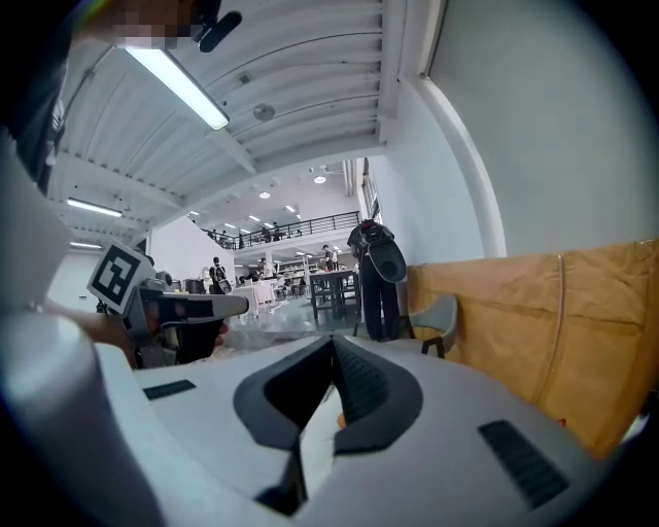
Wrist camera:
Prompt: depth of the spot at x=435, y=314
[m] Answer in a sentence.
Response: The camera is separated from the spot at x=435, y=314 by 0.98 m.

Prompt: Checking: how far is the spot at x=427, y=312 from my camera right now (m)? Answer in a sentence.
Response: The scene depth at the spot at x=427, y=312 is 1.05 m.

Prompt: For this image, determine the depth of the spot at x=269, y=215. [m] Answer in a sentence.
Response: The estimated depth of the spot at x=269, y=215 from the camera is 5.84 m.

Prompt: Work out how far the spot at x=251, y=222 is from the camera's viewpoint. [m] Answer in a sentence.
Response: The spot at x=251, y=222 appears at a camera distance of 5.88 m.

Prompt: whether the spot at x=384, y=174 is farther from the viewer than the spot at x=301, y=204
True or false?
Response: False

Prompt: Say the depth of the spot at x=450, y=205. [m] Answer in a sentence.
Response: The spot at x=450, y=205 sits 0.88 m from the camera.

